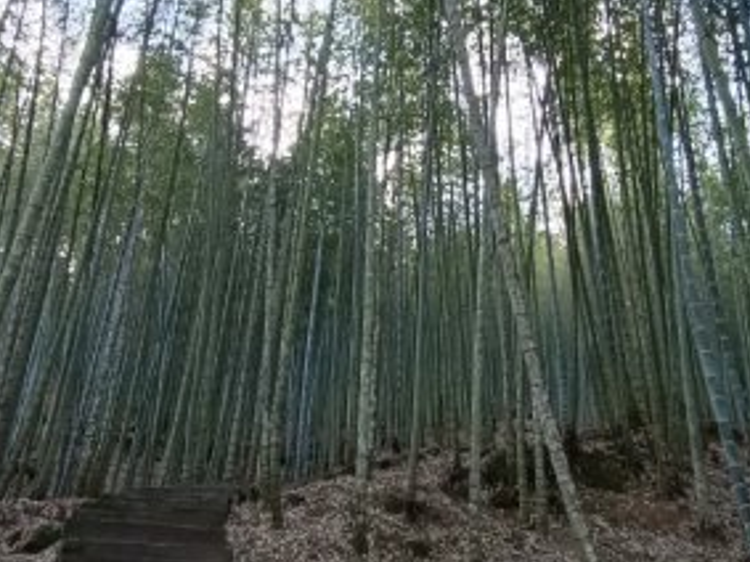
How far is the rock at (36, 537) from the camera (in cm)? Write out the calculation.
Edge pixels: (15, 551), (59, 521)
Physical span ≈ 34.4 cm
Apparent span = sqrt((59 - 15)^2 + (551 - 521)^2) = 53 px
Focal length ≈ 730 px
Depth = focal length * physical span / apparent span = 730 * 34.4 / 53 = 473.8 cm
